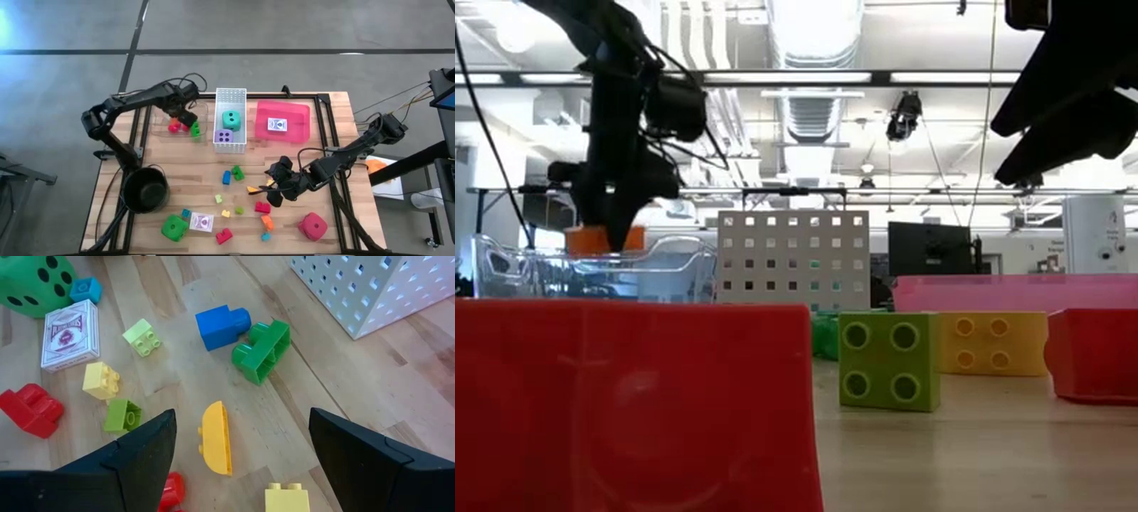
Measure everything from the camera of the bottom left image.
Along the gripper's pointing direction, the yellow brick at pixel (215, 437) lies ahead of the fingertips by 75 mm.
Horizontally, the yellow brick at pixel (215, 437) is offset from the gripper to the left.
